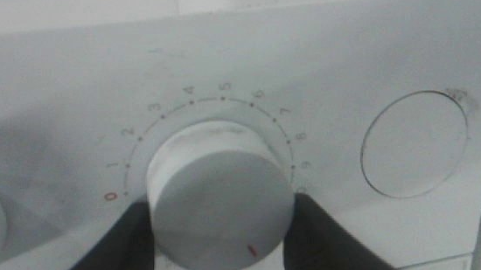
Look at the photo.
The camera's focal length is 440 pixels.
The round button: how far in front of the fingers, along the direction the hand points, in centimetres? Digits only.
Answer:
1.6
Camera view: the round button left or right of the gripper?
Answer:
right
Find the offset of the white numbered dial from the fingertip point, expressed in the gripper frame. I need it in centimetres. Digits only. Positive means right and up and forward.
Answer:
(0.2, 1.8, -0.9)
